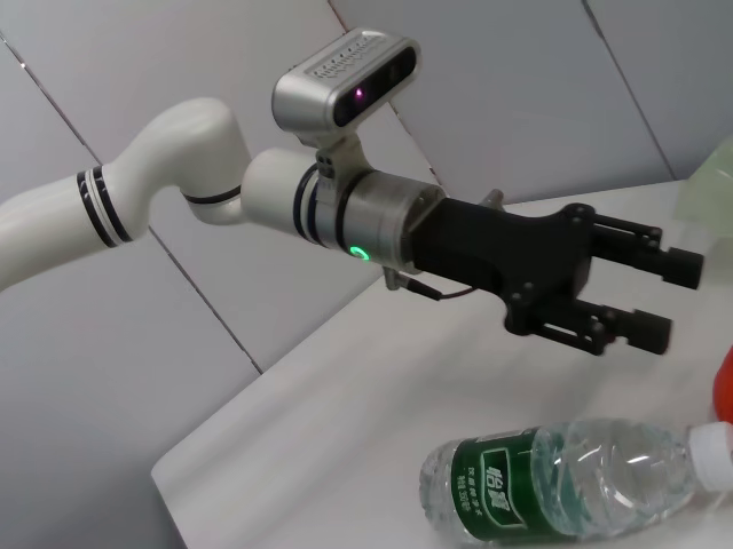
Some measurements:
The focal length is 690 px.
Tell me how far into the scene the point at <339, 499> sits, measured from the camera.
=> 0.577 m.
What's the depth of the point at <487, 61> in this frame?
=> 0.856 m.
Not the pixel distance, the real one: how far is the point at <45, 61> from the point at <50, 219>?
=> 0.429 m.
